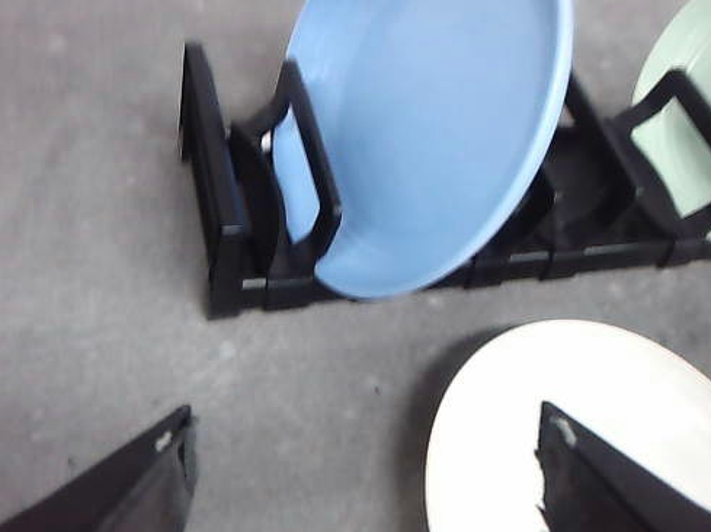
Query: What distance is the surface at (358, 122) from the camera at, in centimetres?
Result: 36.9
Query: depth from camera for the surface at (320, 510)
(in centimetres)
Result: 30.7
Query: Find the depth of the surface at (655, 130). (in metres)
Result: 0.469
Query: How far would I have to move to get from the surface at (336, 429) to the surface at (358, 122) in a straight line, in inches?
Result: 6.6
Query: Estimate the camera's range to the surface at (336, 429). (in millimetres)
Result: 330
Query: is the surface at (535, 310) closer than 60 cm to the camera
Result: Yes.
